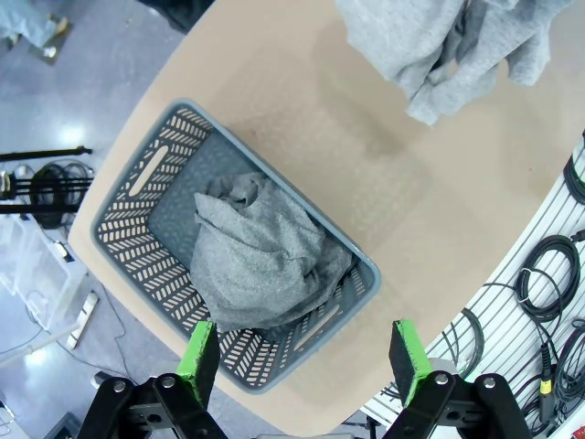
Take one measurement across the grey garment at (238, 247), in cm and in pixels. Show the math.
True size ≈ 20.3 cm
Endpoints: (196, 208), (308, 311)
Apparent size = √((308 - 196)² + (311 - 208)²) = 152 px
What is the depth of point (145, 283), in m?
0.388
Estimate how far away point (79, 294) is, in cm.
156.9
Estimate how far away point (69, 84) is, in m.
1.441
